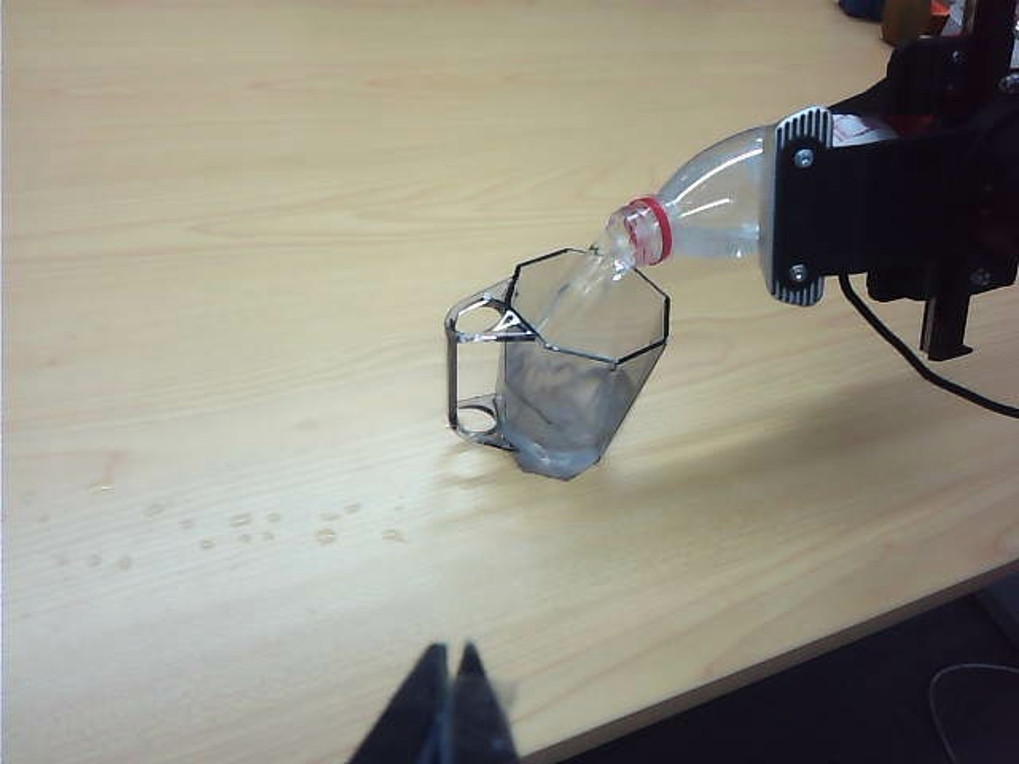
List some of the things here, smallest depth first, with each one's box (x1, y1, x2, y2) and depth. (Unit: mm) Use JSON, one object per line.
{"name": "clear plastic mug", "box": [444, 250, 669, 479], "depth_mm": 339}
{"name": "brown object", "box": [3, 0, 1019, 764], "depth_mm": 359}

